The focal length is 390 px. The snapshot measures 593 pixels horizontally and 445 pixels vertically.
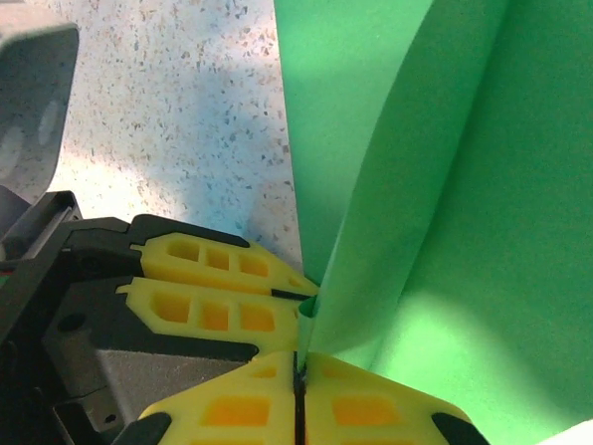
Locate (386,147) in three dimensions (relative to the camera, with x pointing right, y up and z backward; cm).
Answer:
(1.9, 1.5, -8.1)

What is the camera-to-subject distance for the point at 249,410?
70 millimetres

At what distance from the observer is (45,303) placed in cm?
9.4

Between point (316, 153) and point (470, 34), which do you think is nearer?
point (470, 34)

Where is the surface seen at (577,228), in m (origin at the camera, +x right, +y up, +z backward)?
(0.058, -0.001, -0.080)

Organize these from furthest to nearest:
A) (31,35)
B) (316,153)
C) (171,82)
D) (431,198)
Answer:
(171,82), (316,153), (431,198), (31,35)

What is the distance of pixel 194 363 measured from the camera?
0.088 meters

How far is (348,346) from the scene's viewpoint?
4.11 inches

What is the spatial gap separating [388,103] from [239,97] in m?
0.084

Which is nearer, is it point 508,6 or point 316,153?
point 508,6

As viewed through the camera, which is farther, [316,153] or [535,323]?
[316,153]

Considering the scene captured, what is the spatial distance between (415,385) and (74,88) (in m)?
0.265

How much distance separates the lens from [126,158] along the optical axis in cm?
21.6

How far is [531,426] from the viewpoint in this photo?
0.301 ft

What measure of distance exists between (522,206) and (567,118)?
0.77 inches

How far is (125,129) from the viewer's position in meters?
0.212

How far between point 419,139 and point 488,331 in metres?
0.050

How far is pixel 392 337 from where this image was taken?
0.113 meters

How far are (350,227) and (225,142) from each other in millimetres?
89

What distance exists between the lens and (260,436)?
5.7cm

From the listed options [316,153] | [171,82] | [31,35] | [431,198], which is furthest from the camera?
[171,82]

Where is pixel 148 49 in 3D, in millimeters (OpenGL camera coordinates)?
(-70, 82, -184)

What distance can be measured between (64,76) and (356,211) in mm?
71
